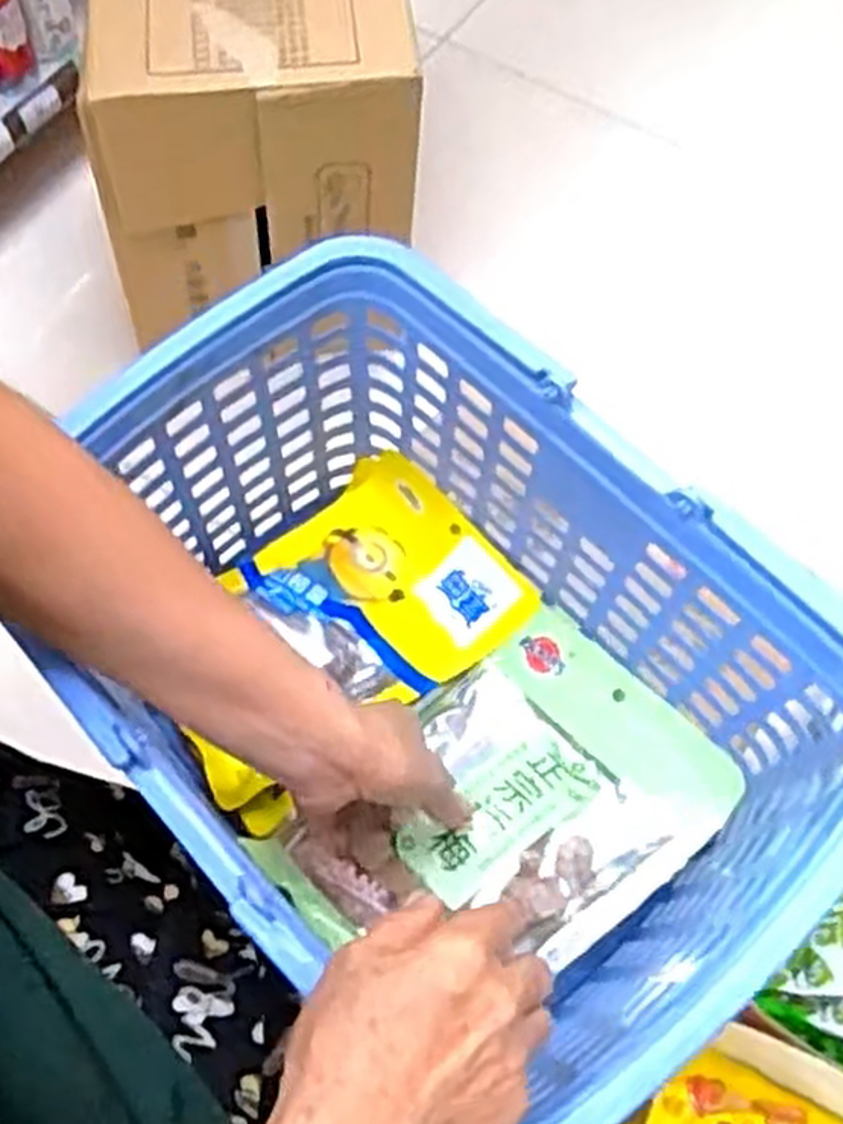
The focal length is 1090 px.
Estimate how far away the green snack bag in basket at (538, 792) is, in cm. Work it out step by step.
Edges: (328, 947), (653, 690)
Physical span ≈ 23.8 cm
Apparent span = √((653 - 328)² + (947 - 690)²) = 414 px
Depth = focal length · physical span / apparent span = 1090 · 23.8 / 414 = 62.7 cm
